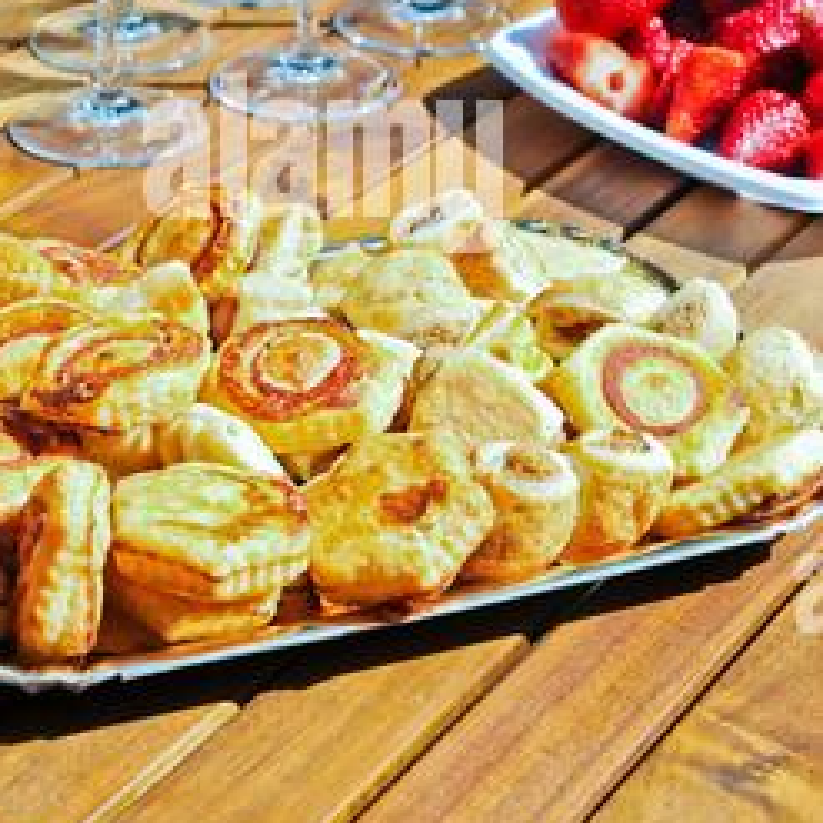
Measured end to end, the baked pastry square located at (311, 381) is approximately 50 millimeters.
